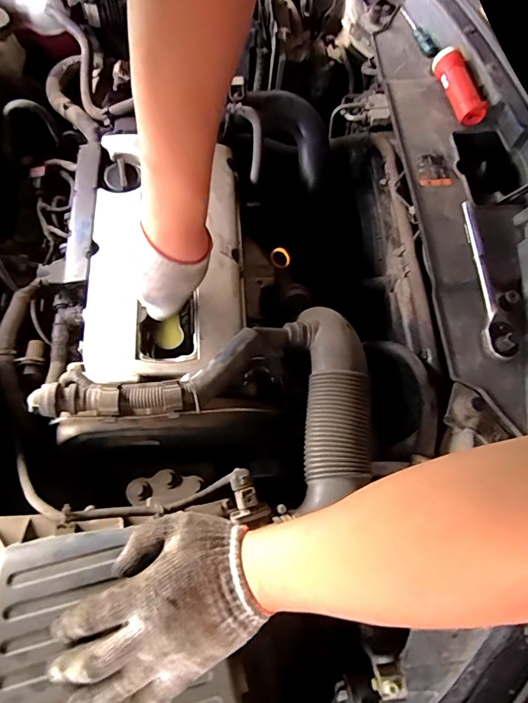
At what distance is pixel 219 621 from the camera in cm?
34.0

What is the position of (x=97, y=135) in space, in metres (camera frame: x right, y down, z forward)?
(-0.255, -0.330, 0.661)

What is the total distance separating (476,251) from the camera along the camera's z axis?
22.28 inches

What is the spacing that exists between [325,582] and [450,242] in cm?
48.9

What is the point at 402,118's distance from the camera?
664mm

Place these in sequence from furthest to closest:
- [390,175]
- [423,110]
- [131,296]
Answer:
[390,175]
[423,110]
[131,296]

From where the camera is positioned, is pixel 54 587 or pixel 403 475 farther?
pixel 54 587

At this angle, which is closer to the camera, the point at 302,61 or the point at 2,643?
the point at 2,643

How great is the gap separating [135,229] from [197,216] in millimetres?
192

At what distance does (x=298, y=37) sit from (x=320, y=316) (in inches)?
23.88

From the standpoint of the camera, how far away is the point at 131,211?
60.3 centimetres

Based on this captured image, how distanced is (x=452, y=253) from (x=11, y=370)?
59.2cm

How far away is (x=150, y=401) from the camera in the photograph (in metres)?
0.481

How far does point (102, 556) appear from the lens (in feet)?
1.261

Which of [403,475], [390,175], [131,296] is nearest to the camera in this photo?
[403,475]

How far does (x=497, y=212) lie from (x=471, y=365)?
23.7 cm

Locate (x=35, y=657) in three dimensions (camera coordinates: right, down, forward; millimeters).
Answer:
(-187, 250, 353)

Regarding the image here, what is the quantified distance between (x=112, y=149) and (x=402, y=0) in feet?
1.995

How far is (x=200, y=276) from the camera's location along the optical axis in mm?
482

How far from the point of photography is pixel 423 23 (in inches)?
29.69

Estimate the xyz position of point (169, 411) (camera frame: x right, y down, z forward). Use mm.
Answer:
(-105, 67, 479)

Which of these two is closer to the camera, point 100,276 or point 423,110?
point 100,276

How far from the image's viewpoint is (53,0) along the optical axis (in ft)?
2.357
